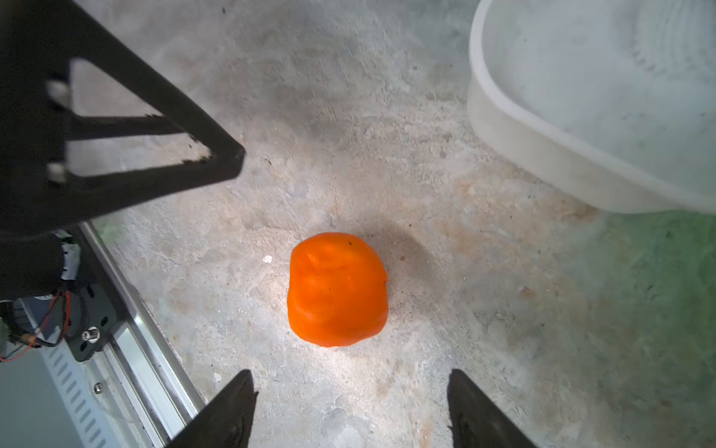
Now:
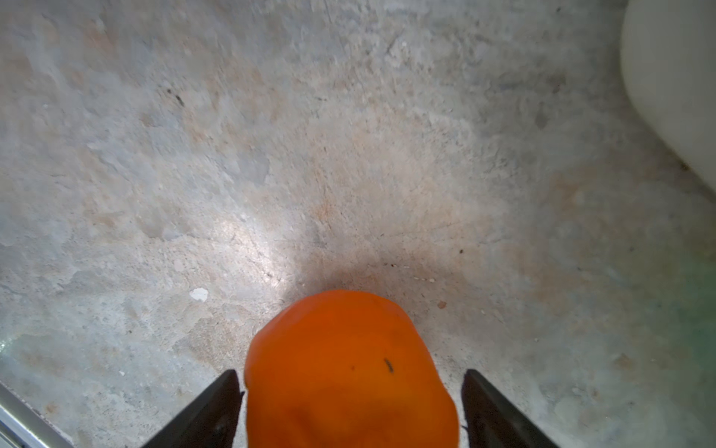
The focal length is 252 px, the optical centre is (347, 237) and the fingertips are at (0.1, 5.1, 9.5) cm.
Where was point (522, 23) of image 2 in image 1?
[425, 115]
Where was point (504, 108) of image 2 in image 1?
[422, 151]
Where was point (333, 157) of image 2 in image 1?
[339, 181]
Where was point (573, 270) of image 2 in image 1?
[478, 232]
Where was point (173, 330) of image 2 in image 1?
[251, 282]
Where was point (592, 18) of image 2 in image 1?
[459, 109]
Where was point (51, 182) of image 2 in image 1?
[206, 204]
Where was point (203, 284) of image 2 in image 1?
[270, 253]
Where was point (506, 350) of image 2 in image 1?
[446, 286]
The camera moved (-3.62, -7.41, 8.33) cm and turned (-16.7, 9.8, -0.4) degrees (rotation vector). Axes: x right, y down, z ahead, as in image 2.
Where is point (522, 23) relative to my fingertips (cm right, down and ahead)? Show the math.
Same point in image 1: (425, 115)
Lens distortion: small
With the camera's turn undone = (425, 115) rotated by (16.7, -9.8, 0.4) degrees = (392, 15)
Shift in x = 392 − 522 = -130 px
Pixels from centre = 392 − 347 = 45 px
Depth = (focal length × move right − pixels from centre × move ahead) / shift = (252 × (-3.62) − 45 × 8.33) / (-130) = (-912.24 − 374.85) / (-130) = -1287.09 / (-130) = 9.9 cm
Right of the camera ≈ 6.9 cm
Down from the camera ≈ -7.9 cm
From the fingertips = (right, down, depth) − fingertips = (6.9, -7.9, 9.9) − (0.1, 5.1, 9.5) = (6.8, -13.0, 0.4) cm
Between the fingers? no
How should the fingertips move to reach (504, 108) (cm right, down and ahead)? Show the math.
Same point in image 1: (422, 151)
Lens distortion: small
With the camera's turn undone = (422, 151) rotated by (16.7, -9.8, 0.4) degrees = (386, 63)
Shift in x = 386 − 504 = -118 px
Pixels from centre = 386 − 347 = 39 px
Depth = (focal length × move right − pixels from centre × move ahead) / shift = (252 × (-3.62) − 39 × 8.33) / (-118) = (-912.24 − 324.87) / (-118) = -1237.11 / (-118) = 10.5 cm
Right of the camera ≈ 6.6 cm
Down from the camera ≈ -5.0 cm
From the fingertips = (right, down, depth) − fingertips = (6.6, -5.0, 10.5) − (0.1, 5.1, 9.5) = (6.5, -10.1, 1.0) cm
Between the fingers? no
